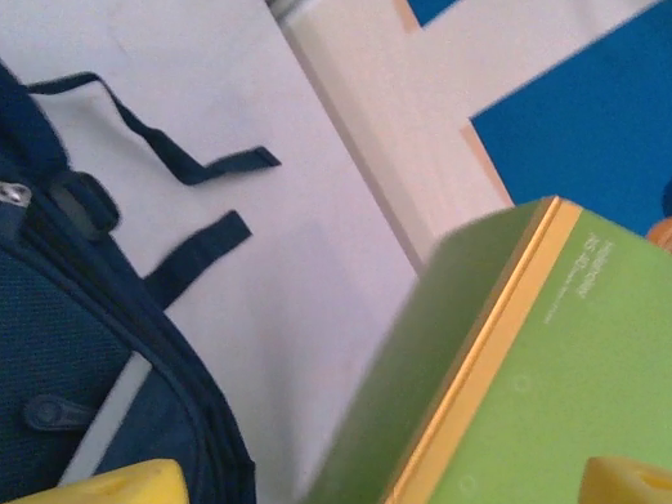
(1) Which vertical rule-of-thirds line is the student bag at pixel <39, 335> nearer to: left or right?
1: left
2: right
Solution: 1
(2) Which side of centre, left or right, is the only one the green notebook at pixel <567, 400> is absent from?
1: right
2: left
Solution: 2
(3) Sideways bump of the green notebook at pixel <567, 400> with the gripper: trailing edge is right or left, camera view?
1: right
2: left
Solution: 2
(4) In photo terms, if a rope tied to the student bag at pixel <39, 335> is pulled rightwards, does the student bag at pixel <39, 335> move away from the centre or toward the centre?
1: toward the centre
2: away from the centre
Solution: 1
